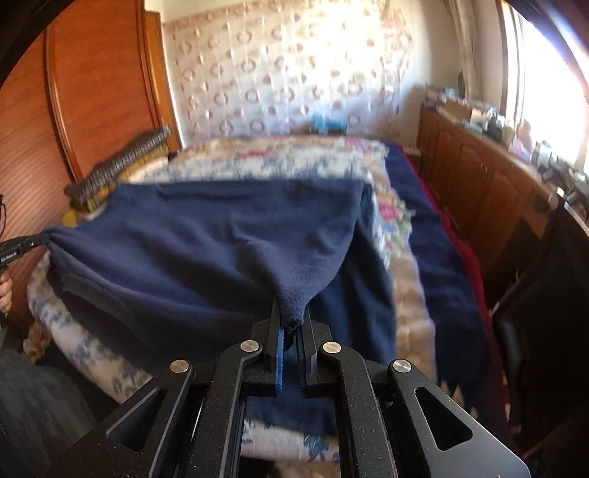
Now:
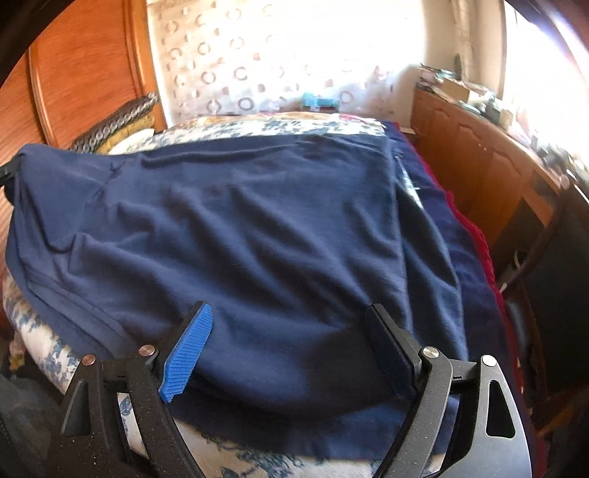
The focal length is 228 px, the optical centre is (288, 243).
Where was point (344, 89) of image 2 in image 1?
[351, 112]
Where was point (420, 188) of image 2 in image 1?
[416, 212]
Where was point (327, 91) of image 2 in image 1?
[335, 113]
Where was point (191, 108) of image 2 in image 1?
[205, 129]
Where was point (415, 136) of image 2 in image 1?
[420, 158]
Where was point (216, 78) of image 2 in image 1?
[228, 100]
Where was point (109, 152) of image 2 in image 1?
[129, 178]
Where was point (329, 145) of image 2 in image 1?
[308, 190]
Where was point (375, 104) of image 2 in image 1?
[382, 126]
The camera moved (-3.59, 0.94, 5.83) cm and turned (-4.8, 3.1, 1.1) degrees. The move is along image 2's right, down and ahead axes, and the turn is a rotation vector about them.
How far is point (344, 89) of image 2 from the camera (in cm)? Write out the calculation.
In image 1: (351, 112)
Lens distortion: too large to triangulate
Depth by eye ≈ 159.6 cm
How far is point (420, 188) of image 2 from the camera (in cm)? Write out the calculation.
In image 1: (416, 212)
Lens distortion: too large to triangulate
Depth by eye ≈ 66.3 cm
